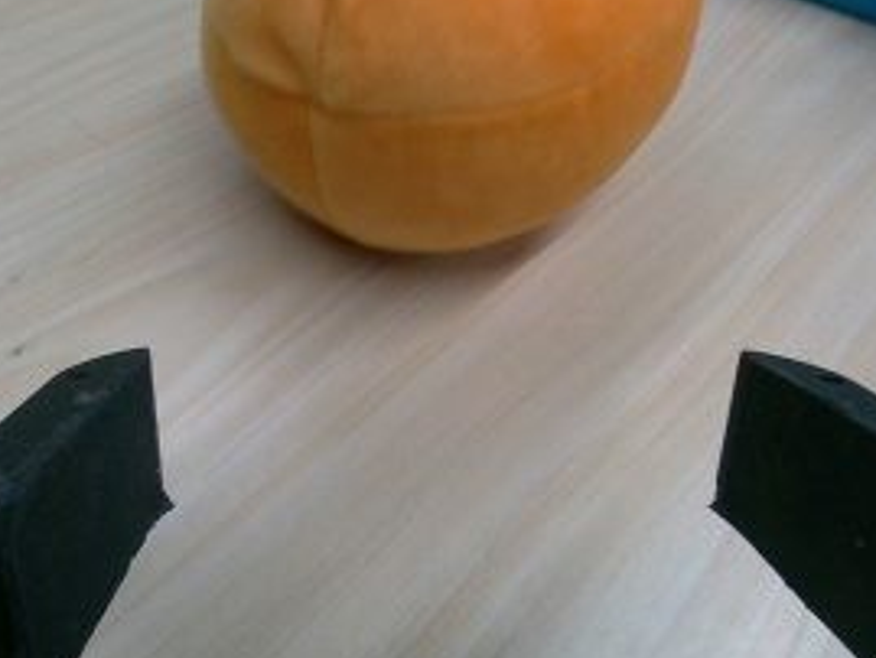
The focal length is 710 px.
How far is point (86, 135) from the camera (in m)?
0.234
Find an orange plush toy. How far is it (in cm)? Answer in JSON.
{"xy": [454, 96], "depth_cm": 14.3}
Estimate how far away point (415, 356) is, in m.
0.191
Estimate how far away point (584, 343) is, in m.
0.198
